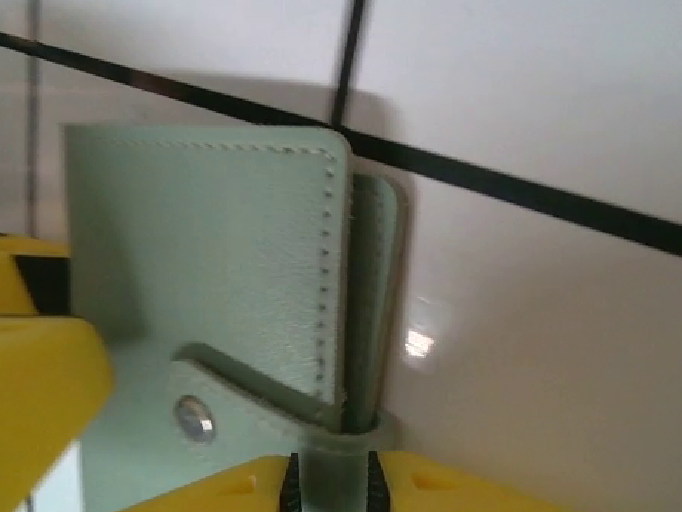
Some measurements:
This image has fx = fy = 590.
Looking at this photo, what's the depth of the spot at pixel (590, 181)? I need it in centimeters.
=> 7.9
From the spot at pixel (420, 355), how far is the spot at pixel (42, 256)? I need it in centimeters.
=> 9.7
nearer the camera? the spot at pixel (550, 52) or the spot at pixel (8, 115)
=> spot at pixel (550, 52)
Which one is less deep in the scene, the spot at pixel (40, 343) or the spot at pixel (42, 256)?
=> spot at pixel (40, 343)
Tell me the distance between the camera and the spot at pixel (223, 137). I need it in centimeters.
=> 9.8
